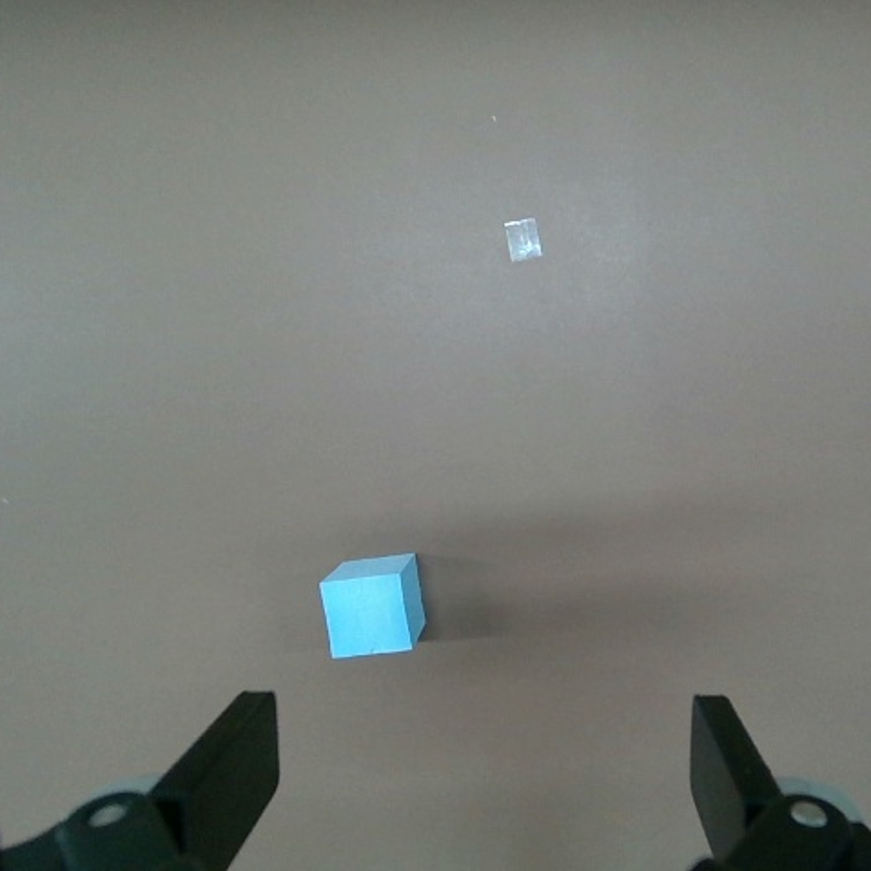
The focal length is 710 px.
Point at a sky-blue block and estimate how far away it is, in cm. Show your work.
Position in the image: (374, 616)
Edge pixels: (325, 612), (422, 600)
Size in pixels = √((422 - 325)² + (612 - 600)²) = 98 px
Actual size ≈ 7.4 cm
Distance from the camera = focal length × actual size / size in pixels = 710 × 7.4 / 98 = 53.6 cm
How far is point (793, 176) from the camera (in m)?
0.533
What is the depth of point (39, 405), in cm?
56.8
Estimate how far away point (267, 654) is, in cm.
58.8
